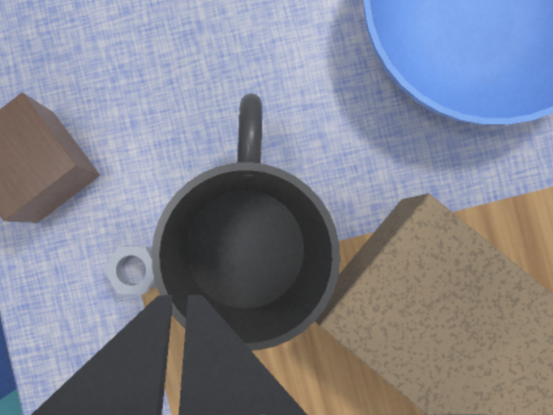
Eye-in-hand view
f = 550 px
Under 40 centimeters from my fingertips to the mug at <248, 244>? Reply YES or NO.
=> YES
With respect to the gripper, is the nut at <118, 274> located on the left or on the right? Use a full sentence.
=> Compared with the jaws, the nut at <118, 274> is off to the left.
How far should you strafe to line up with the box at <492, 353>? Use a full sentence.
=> Compared with the fingertips, the box at <492, 353> sits off to the side by 13.9 centimeters right.
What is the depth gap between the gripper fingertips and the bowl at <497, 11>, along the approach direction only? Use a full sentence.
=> The bowl at <497, 11> lies ahead of the gripper tips, along the gripper axis, by 20.4 centimeters.
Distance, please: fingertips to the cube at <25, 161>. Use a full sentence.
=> The distance separating the cube at <25, 161> from the fingertips is 16.0 centimeters.
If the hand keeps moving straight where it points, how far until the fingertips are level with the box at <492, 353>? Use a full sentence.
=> Measured along the approach axis, the fingertips are short of the box at <492, 353> by 7.8 centimeters.
